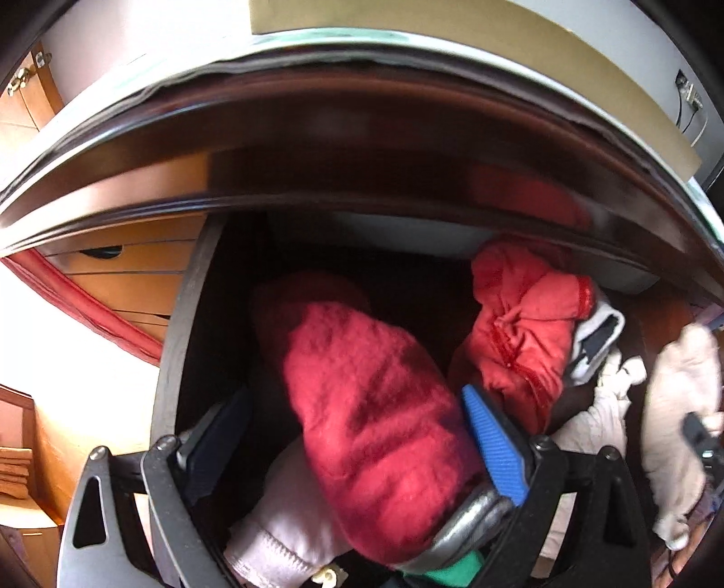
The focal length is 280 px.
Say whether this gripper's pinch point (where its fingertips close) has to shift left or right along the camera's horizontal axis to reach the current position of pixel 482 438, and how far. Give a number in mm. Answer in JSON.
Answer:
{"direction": "right", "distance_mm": 46}

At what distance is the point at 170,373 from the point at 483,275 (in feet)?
0.53

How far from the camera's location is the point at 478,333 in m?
0.14

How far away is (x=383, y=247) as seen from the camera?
7.08 inches

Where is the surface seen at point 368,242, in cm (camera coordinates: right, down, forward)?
(0.9, -4.3, 17.5)

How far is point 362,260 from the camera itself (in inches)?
6.84

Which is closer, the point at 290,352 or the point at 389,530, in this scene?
the point at 389,530

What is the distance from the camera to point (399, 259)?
175 mm

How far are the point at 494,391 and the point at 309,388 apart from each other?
0.08 m

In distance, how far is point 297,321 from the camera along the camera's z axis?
0.10 metres

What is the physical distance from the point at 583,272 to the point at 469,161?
12.5 cm

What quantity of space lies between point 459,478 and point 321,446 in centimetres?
4.2

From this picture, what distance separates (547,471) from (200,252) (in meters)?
0.14

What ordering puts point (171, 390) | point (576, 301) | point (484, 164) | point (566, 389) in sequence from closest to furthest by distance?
1. point (484, 164)
2. point (171, 390)
3. point (576, 301)
4. point (566, 389)

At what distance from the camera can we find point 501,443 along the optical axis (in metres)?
0.07

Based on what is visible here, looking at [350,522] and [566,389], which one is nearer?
[350,522]

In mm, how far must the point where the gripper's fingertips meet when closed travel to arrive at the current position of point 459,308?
80

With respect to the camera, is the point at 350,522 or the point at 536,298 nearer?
the point at 350,522

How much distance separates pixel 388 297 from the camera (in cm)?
16.4

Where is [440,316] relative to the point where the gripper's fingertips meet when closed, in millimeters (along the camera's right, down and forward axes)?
(52, -30, 29)

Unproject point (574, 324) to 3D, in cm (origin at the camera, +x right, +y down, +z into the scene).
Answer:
(12.7, 0.8, 12.2)

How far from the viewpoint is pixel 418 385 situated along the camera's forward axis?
0.287ft

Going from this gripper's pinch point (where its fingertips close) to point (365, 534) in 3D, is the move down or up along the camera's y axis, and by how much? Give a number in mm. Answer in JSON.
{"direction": "down", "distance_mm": 31}

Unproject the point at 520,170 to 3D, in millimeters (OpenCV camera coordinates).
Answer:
(44, -37, 57)

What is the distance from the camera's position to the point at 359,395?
0.257 ft

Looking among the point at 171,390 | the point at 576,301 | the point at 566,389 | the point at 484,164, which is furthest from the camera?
the point at 566,389

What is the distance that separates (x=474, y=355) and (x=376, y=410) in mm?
75
